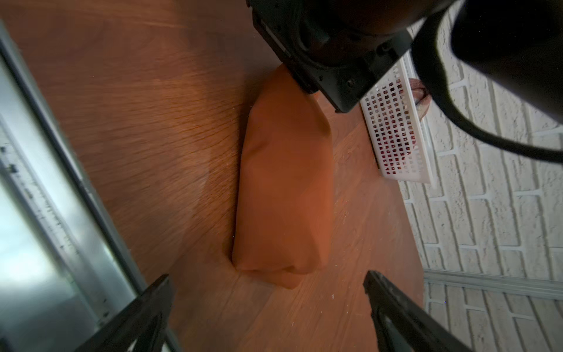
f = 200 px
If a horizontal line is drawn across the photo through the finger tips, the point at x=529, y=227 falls above it.
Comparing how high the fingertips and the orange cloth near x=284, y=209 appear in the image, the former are lower.
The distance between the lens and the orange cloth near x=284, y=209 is 14.8 centimetres.
